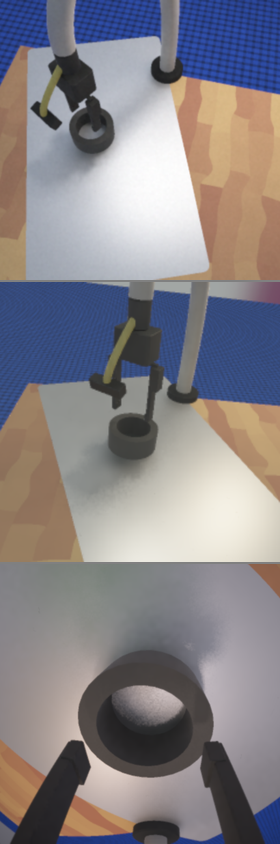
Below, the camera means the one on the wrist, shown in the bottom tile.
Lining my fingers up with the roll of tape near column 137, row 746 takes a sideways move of 1.3 centimetres to the left.
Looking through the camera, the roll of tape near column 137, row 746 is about 17.4 centimetres away.
